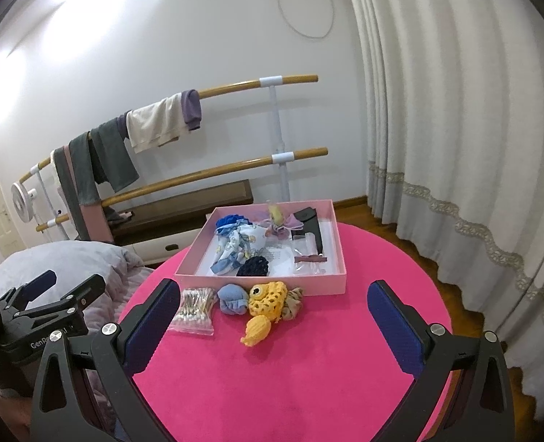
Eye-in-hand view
I want to know how far the dark blue scrunchie at (253, 266) is from the camera.
Answer:
38.5 centimeters.
How far from the dark blue scrunchie at (253, 266) is the lilac bow at (283, 228)?
Answer:
11.9 centimeters.
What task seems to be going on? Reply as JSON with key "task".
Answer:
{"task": "sorting small items into or out of a box"}
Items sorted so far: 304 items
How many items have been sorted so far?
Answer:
304 items
depth of the light blue scrunchie at (231, 299)
Answer:
31.4 centimeters.
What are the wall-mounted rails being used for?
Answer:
hanging cloths or clothes
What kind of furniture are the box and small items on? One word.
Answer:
table
